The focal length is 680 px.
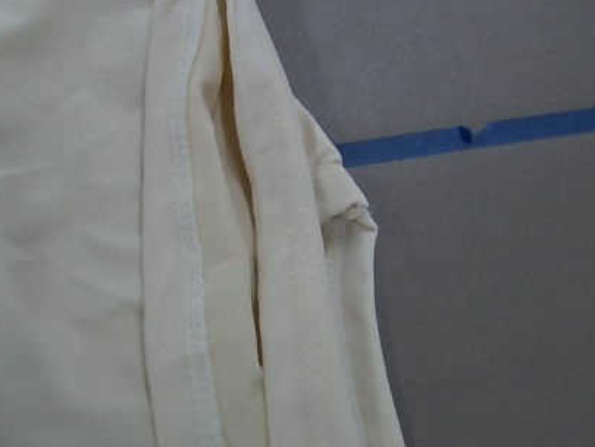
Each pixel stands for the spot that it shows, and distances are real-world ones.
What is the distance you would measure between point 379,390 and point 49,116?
0.486 feet

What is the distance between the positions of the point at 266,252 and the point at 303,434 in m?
0.06

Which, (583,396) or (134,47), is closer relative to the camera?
(583,396)

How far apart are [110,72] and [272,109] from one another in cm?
6.4

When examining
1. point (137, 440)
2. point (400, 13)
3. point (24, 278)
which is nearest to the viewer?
point (137, 440)

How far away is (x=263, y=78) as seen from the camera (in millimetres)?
247

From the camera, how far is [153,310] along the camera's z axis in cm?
21.5

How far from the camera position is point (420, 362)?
21.9 centimetres

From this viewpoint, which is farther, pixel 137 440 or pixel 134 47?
pixel 134 47

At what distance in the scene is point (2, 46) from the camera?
24.6 cm

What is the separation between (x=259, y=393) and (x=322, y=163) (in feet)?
0.26

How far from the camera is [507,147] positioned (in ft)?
0.83

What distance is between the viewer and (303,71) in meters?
0.26

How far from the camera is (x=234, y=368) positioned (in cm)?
20.8

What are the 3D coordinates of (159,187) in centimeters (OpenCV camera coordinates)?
(-4.7, -1.2, 23.2)

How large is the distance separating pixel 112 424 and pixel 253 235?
0.07 metres

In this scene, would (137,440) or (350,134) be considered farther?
(350,134)

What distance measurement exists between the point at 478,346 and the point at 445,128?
0.08m

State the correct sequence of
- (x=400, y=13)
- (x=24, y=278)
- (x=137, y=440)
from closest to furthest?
(x=137, y=440)
(x=24, y=278)
(x=400, y=13)

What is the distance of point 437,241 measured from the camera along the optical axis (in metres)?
0.24

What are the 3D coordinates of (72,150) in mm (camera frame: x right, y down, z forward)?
(-79, -26, 237)

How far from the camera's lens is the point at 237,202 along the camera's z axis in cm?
23.1

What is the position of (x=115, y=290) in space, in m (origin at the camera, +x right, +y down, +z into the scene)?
(-0.059, 0.022, 0.218)
